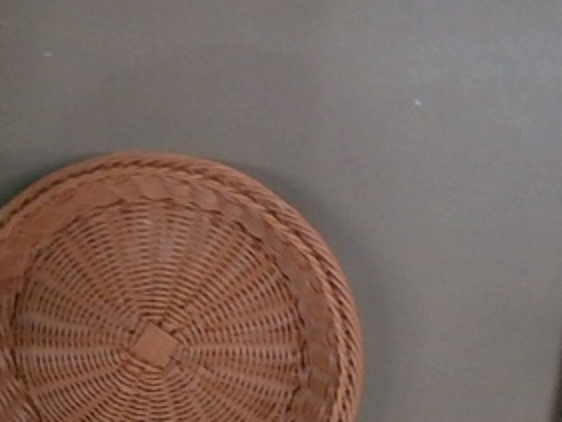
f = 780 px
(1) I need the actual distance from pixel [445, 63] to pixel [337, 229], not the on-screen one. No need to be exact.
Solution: roughly 5 inches
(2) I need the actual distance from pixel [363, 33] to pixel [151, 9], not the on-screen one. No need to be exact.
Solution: roughly 6 inches
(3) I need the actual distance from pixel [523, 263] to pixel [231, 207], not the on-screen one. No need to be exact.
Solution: roughly 9 inches
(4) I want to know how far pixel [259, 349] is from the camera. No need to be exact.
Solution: roughly 23 inches
